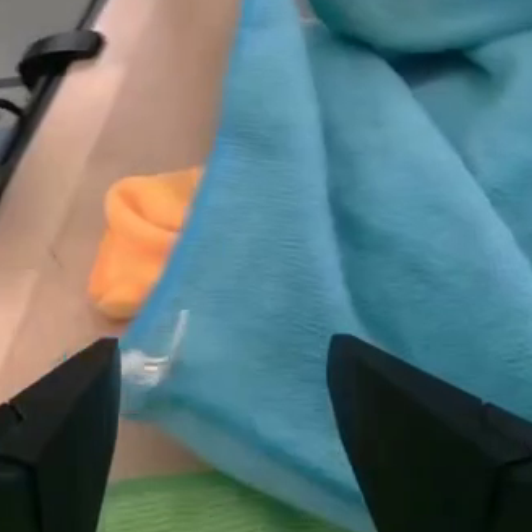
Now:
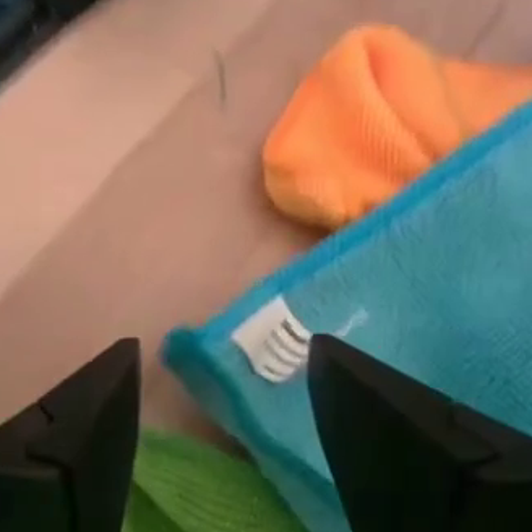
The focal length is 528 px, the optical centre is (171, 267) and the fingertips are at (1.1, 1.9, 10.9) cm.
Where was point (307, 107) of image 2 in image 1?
[112, 248]
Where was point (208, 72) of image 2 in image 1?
[46, 261]
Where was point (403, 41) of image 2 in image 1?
[140, 180]
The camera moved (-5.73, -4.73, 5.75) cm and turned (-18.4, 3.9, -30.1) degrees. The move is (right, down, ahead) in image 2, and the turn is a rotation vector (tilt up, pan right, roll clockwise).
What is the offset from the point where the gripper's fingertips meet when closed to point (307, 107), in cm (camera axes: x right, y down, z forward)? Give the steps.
Same point in image 1: (112, 248)
Lens distortion: small
Corrected for the turn = (112, 248) rotated by (18.4, -3.9, 30.1) degrees = (136, 37)
Disparity in x = 136 - 307 = -171 px
Pixels from centre = 136 - 171 = -35 px
Depth = (focal length * move right - pixels from centre * move ahead) / disparity = (528 * (-5.73) - (-35) * 5.75) / (-171) = (-3025.44 - (-201.25)) / (-171) = -2824.19 / (-171) = 16.5 cm
Right of the camera = (x - centre x) * depth / focal length = (307 - 171) * 16.5 / 528 = 4.2 cm
Down from the camera = (y - centre y) * depth / focal length = (107 - 267) * 16.5 / 528 = -5.0 cm
From the fingertips = (right, down, depth) - fingertips = (4.2, -5.0, 16.5) - (1.1, 1.9, 10.9) = (3.1, -6.9, 5.6) cm
Would the fingertips close on that exact spot? no
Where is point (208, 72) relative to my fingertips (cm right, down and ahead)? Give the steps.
Same point in image 1: (46, 261)
Lens distortion: small
Corrected for the turn = (46, 261) rotated by (18.4, -3.9, 30.1) degrees = (66, 11)
Disparity in x = 66 - 208 = -142 px
Pixels from centre = 66 - 171 = -105 px
Depth = (focal length * move right - pixels from centre * move ahead) / disparity = (528 * (-5.73) - (-105) * 5.75) / (-142) = (-3025.44 - (-603.75)) / (-142) = -2421.69 / (-142) = 17.1 cm
Right of the camera = (x - centre x) * depth / focal length = (208 - 171) * 17.1 / 528 = 1.2 cm
Down from the camera = (y - centre y) * depth / focal length = (72 - 267) * 17.1 / 528 = -6.3 cm
From the fingertips = (right, down, depth) - fingertips = (1.2, -6.3, 17.1) - (1.1, 1.9, 10.9) = (0.1, -8.2, 6.2) cm
Would the fingertips close on that exact spot? no
